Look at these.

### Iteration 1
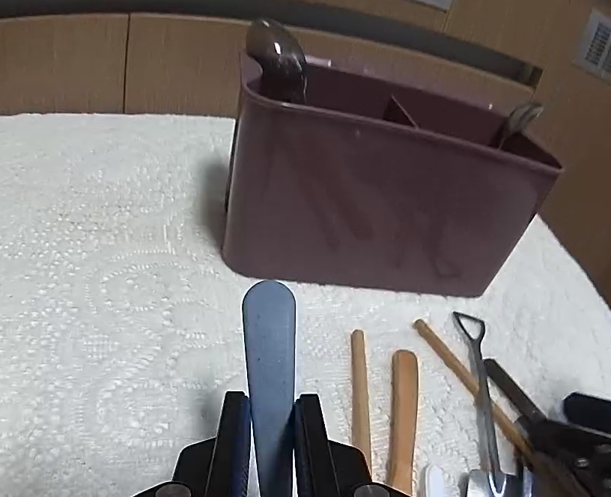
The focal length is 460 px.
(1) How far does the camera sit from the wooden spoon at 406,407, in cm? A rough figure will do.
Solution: 21
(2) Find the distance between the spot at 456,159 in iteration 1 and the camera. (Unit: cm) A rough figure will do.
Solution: 22

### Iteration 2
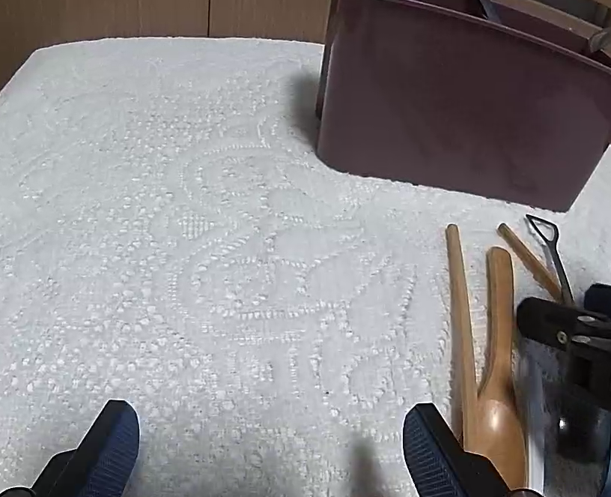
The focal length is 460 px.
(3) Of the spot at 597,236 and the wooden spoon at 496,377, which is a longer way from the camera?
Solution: spot at 597,236
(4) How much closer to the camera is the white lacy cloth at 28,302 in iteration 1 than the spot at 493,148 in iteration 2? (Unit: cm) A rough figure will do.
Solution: 4
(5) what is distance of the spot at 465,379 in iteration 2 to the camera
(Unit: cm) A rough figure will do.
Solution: 17

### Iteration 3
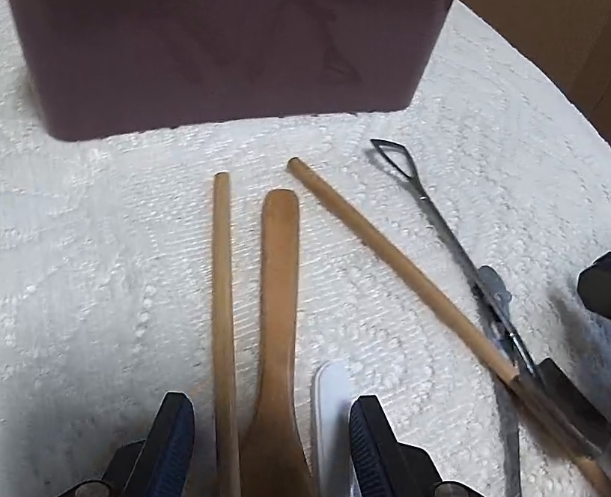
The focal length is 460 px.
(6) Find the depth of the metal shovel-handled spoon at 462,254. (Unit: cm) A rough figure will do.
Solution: 17
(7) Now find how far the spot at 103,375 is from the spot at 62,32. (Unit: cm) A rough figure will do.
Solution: 12
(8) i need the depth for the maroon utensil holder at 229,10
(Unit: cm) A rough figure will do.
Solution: 15

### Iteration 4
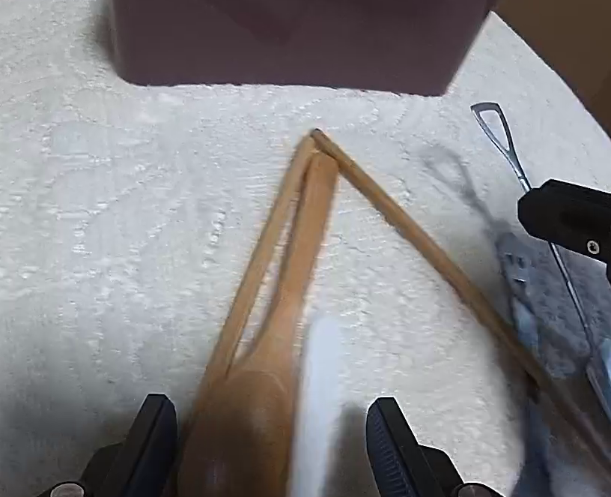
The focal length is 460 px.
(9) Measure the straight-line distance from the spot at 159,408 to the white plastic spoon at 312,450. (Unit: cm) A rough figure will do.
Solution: 5
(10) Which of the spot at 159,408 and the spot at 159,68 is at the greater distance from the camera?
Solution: spot at 159,68
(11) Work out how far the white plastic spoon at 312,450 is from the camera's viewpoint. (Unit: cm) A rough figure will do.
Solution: 12
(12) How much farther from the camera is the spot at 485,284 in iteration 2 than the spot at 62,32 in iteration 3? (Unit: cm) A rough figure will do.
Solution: 8
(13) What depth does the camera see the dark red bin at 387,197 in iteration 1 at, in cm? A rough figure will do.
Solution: 23
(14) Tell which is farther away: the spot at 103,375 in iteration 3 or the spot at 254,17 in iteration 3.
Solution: spot at 254,17 in iteration 3
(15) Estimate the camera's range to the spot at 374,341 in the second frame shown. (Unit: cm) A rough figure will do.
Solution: 18
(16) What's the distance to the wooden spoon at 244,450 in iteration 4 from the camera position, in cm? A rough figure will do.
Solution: 11
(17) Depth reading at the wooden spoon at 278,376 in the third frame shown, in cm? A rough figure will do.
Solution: 13
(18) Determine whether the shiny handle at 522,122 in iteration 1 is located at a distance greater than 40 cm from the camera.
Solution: No.
